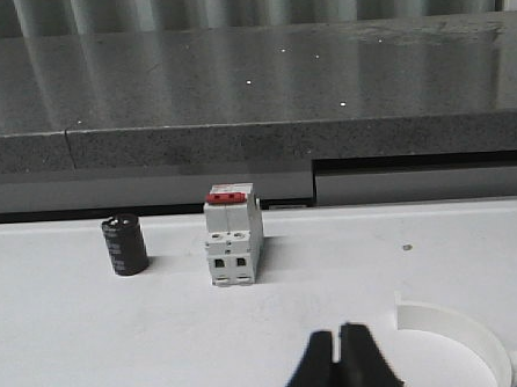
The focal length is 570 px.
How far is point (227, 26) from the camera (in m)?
1.055
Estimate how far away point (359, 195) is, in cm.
58.8
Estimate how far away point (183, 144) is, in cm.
54.0
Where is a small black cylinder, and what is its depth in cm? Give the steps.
Position in the image: (121, 229)
Edge pixels: (117, 214), (134, 274)
Apparent span = √((134 − 117)² + (274 − 214)²) = 62 px
Physical span ≈ 5.3 cm
Distance from the camera = focal length × physical span / apparent span = 570 × 5.3 / 62 = 48.7 cm
